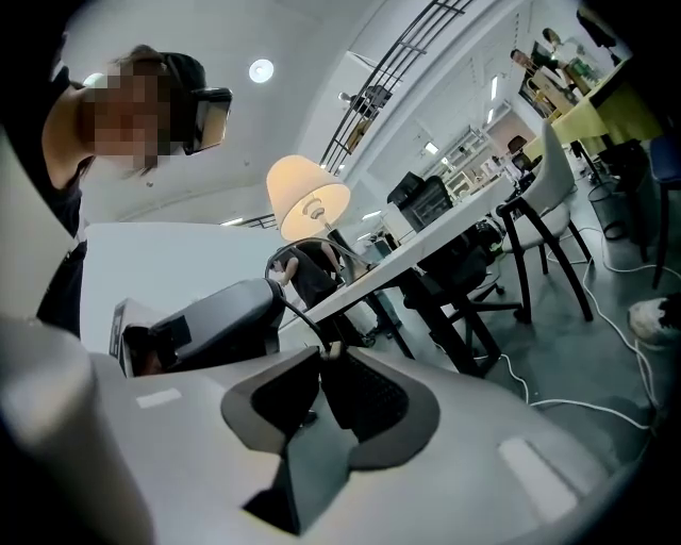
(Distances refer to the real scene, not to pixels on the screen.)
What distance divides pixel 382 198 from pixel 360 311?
2.154m

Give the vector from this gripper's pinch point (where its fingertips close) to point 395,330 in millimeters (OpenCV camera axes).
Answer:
(290, 245, 632)

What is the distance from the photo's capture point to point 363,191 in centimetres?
335.6

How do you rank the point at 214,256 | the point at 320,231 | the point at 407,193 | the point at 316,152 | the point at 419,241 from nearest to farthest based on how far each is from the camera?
1. the point at 419,241
2. the point at 320,231
3. the point at 407,193
4. the point at 214,256
5. the point at 316,152

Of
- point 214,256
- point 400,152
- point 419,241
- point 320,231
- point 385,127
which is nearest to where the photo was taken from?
point 419,241

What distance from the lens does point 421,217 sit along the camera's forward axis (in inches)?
42.05

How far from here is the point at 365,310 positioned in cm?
219.8

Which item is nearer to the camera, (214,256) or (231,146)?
(214,256)

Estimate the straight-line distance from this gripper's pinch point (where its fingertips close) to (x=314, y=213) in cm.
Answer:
34.1

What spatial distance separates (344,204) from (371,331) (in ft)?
5.968

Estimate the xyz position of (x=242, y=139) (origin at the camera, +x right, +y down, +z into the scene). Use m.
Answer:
(-2.370, -3.226, 2.993)

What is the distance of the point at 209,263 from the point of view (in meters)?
1.569

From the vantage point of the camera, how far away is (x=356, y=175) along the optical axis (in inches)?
120.60

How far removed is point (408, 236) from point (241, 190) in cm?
541.1

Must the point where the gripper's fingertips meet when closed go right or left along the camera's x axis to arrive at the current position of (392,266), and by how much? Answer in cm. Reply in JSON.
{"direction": "right", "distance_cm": 6.0}

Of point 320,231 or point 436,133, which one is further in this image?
point 436,133

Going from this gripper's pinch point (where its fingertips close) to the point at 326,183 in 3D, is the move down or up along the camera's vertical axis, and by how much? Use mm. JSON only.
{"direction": "up", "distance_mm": 229}

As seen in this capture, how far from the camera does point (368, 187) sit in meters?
3.083

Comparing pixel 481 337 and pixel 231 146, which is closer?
pixel 481 337

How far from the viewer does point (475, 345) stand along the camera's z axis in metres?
0.653

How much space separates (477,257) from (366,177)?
9.521 ft

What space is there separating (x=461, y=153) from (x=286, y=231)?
10.062ft

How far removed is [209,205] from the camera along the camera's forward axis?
12.605 feet

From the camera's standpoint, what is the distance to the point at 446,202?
88.1 centimetres

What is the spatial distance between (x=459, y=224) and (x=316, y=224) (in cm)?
40.8

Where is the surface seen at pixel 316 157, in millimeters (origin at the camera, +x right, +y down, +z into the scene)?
(-593, -3176, 3970)

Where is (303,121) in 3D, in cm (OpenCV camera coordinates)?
(-87.7, -383.8, 325.4)
